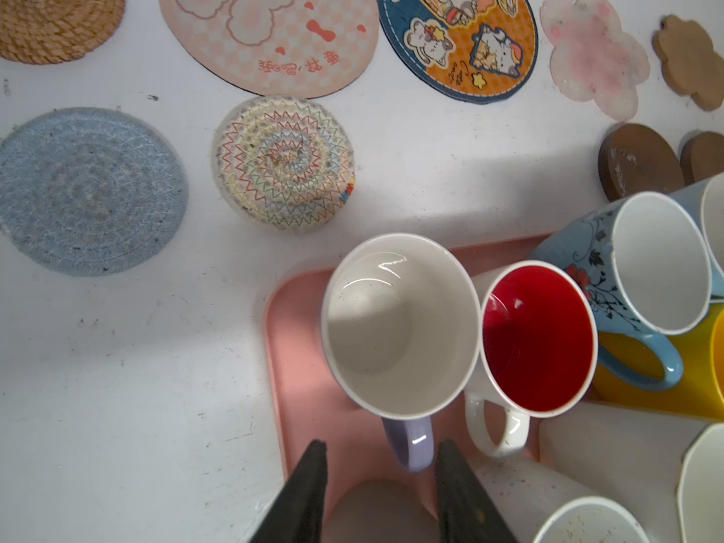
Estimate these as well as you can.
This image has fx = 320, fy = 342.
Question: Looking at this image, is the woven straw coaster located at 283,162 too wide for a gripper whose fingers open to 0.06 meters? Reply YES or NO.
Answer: YES

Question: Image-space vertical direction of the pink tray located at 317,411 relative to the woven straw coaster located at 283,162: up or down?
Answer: down

